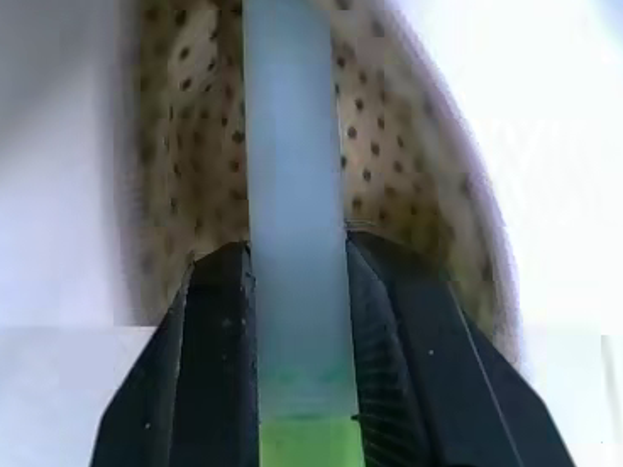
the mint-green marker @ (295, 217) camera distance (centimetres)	9.5
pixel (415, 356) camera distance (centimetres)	6.8
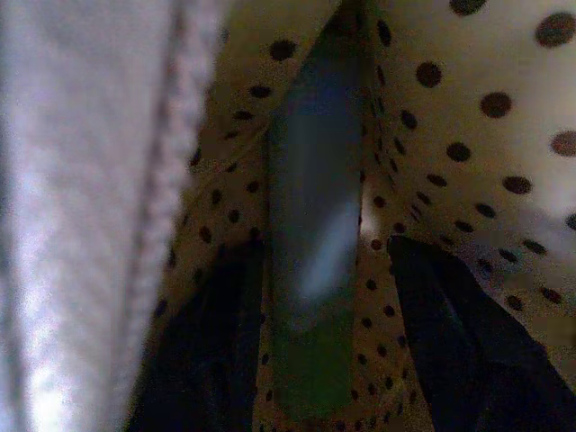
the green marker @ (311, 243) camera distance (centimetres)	9.8
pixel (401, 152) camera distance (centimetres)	8.0
